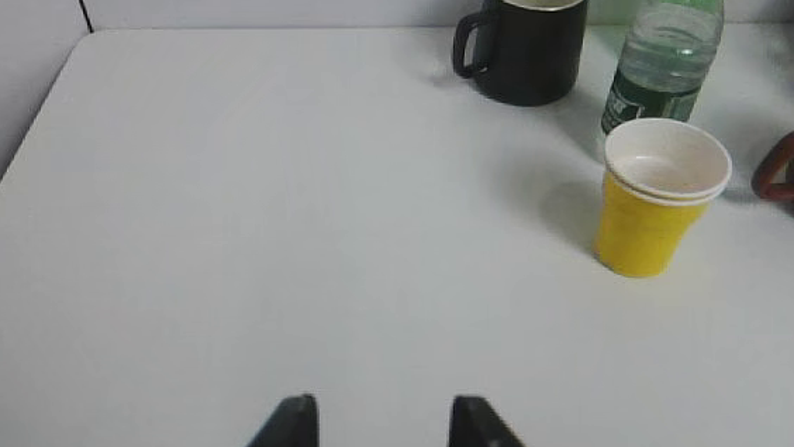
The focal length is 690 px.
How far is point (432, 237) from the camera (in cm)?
47.7
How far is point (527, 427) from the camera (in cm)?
37.8
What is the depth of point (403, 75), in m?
0.614
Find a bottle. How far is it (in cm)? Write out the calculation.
Pixel: (670, 45)
Edge pixels: (632, 27), (714, 54)
Size in the image = √((714 − 632)² + (54 − 27)²) = 86 px
Physical size ≈ 5.5 cm
Distance = focal length × physical size ÷ size in the image = 690 × 5.5 ÷ 86 = 44.1 cm
